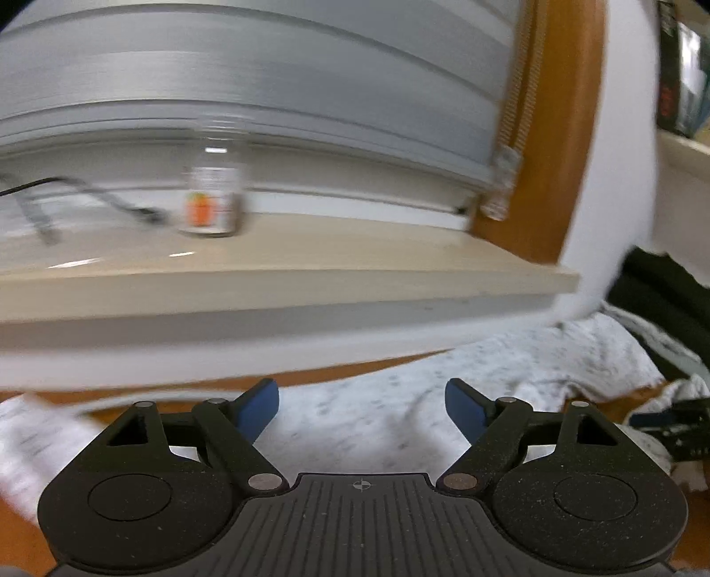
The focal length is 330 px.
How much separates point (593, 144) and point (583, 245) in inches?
6.33

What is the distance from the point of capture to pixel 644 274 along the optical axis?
20.35 inches

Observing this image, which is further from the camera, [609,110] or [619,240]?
[619,240]

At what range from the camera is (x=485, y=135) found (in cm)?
34.9

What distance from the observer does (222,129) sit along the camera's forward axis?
7.51 inches

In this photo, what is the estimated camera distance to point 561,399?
29.5cm

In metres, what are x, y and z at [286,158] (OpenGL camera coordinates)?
(-0.069, 0.131, -0.279)

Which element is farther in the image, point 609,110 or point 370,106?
point 609,110

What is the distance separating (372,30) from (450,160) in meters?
0.165

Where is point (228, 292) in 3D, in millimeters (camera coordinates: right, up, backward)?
(-77, 5, -180)

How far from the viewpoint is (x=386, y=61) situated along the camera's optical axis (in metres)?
0.254

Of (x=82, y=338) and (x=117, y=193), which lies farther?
(x=117, y=193)

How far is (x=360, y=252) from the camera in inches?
9.77

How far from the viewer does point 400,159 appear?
0.999ft

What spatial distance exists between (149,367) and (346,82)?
289 millimetres

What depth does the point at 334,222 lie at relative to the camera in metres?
0.317

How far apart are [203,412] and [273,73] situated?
25.6 cm

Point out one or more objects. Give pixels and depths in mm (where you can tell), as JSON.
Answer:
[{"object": "cream windowsill", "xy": [311, 271], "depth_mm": 201}, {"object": "black cable", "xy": [55, 179]}, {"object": "orange label", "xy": [208, 203], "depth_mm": 201}, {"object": "bookshelf", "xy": [679, 76]}]
